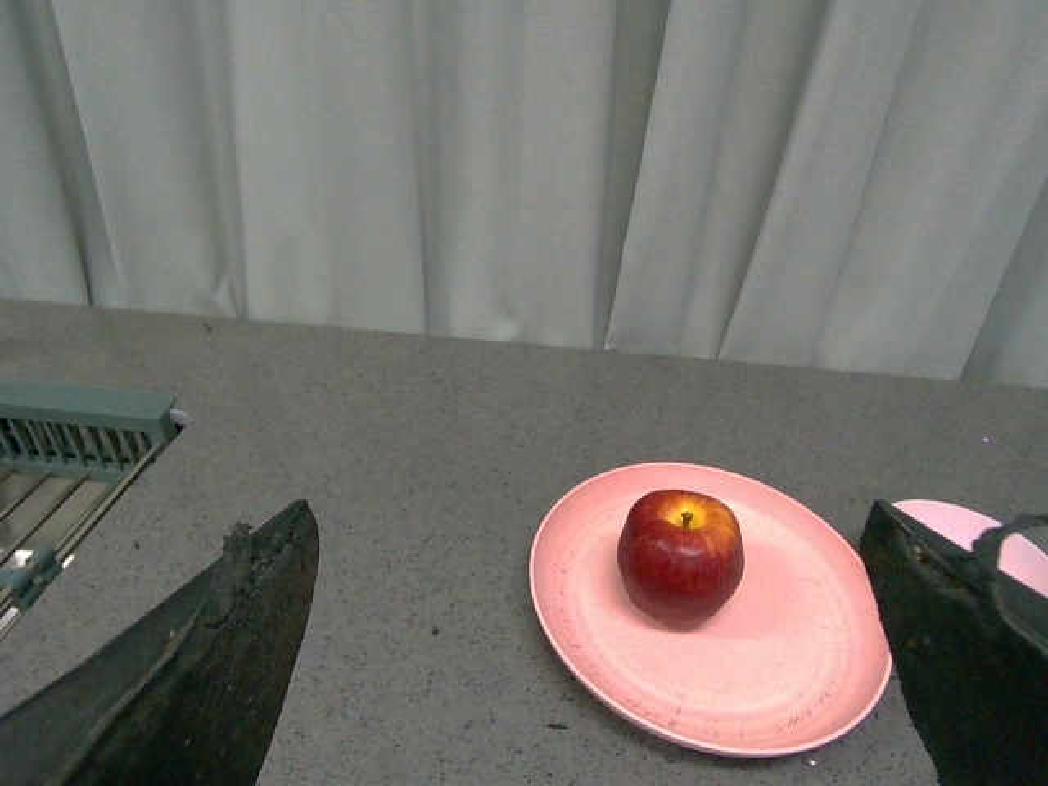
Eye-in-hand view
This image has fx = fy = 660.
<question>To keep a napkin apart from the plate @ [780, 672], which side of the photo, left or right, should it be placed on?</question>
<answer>left</answer>
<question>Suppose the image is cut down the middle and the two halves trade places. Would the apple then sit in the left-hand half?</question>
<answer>yes</answer>
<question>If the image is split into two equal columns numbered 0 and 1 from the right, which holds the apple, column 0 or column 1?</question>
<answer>column 0</answer>
